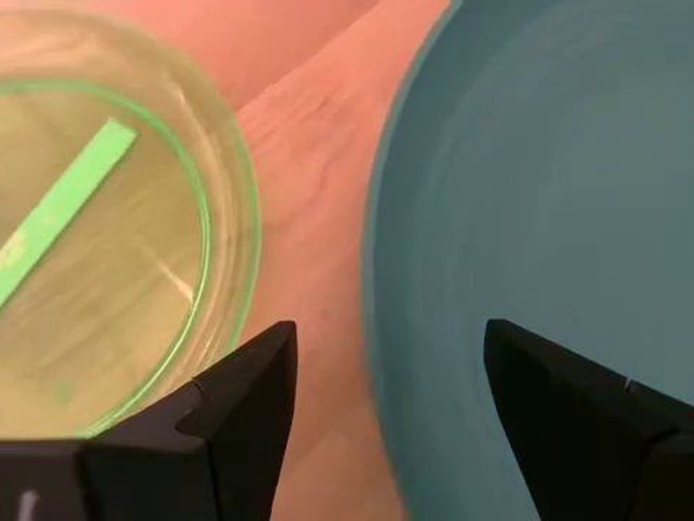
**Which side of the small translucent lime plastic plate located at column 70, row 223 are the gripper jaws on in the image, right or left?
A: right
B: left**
A

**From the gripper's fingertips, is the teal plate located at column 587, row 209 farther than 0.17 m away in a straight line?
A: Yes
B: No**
B

